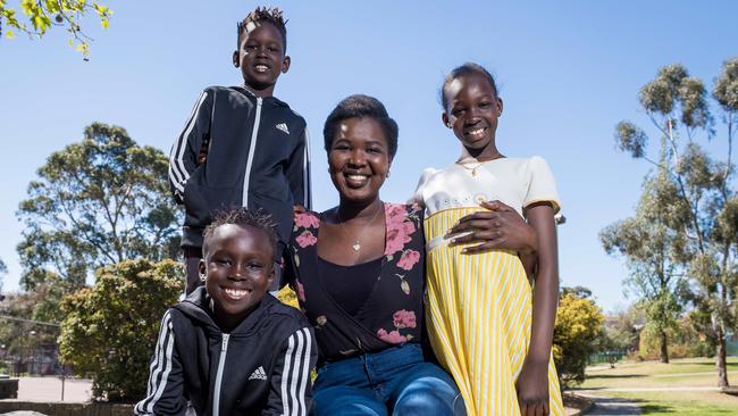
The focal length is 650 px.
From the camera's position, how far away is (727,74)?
2697 cm

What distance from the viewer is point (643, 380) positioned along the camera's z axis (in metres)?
30.9

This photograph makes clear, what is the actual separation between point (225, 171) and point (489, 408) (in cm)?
138

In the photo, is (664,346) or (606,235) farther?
(664,346)

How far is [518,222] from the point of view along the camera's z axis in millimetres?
2346

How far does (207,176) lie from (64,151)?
31392 millimetres

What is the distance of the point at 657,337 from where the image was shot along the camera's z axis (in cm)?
3675

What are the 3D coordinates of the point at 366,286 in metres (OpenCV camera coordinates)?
(-0.01, 0.29, 2.41)

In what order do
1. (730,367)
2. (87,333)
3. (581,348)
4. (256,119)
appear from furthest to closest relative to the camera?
1. (730,367)
2. (581,348)
3. (87,333)
4. (256,119)

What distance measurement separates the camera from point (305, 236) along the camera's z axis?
2.58 metres

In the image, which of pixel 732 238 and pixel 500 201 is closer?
pixel 500 201

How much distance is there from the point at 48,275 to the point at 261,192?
109 feet

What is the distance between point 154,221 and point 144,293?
64.0ft

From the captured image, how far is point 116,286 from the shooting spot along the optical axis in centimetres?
1315

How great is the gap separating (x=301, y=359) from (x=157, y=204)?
104ft

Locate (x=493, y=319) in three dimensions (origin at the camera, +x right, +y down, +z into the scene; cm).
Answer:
(43, 38, 221)

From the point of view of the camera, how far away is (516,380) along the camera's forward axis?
7.38 feet

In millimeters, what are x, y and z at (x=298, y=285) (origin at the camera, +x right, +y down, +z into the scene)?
(-273, 299, 2486)

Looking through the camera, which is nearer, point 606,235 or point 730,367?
point 606,235

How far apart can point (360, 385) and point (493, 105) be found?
122 centimetres

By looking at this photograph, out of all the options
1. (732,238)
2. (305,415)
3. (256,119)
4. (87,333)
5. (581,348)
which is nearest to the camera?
(305,415)

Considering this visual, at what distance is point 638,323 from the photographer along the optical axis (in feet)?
225

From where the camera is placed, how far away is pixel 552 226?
244cm
